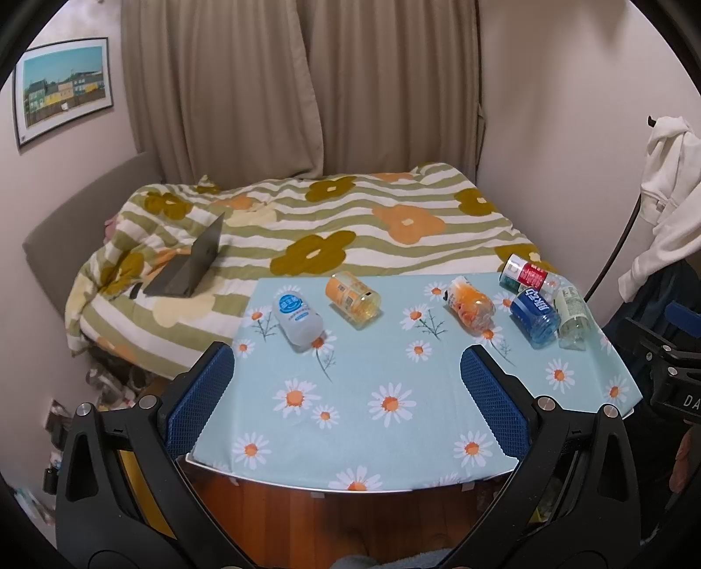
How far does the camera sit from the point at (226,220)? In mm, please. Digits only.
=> 1103
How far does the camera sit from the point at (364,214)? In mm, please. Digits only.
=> 1042
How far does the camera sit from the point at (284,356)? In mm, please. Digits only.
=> 405
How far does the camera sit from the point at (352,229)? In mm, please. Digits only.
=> 975
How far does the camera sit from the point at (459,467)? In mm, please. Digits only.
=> 245
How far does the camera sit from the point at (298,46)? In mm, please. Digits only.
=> 1023
